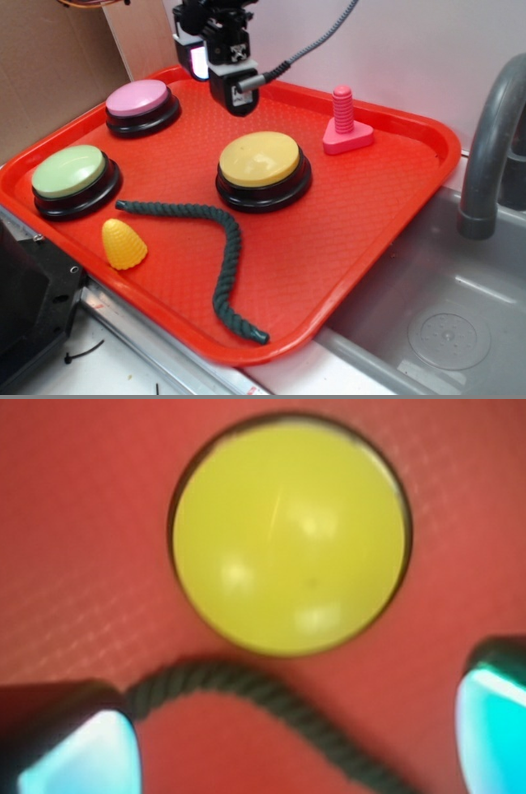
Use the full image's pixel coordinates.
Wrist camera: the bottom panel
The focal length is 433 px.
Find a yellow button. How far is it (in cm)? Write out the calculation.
Pixel: (289, 534)
Edges: (170, 534), (410, 534)
Apparent size = 410 − 170 = 240 px
True size ≈ 7.2 cm
Depth = focal length × true size / apparent size = 433 × 7.2 / 240 = 13.0 cm
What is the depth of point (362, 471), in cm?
12.5
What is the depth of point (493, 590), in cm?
16.3
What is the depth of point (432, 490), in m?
0.158
